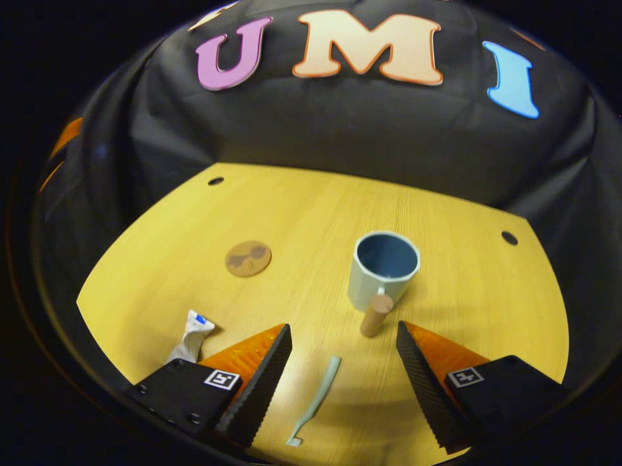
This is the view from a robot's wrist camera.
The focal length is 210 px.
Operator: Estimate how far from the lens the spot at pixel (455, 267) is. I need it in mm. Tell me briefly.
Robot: Somewhere near 315mm.
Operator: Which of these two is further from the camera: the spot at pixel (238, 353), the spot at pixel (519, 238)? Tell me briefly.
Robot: My answer is the spot at pixel (519, 238).
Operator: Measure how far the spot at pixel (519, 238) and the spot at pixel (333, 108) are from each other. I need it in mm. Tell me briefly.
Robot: Somewhere around 659mm.
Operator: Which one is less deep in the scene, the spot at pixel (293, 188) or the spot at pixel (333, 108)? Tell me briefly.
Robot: The spot at pixel (333, 108) is closer to the camera.
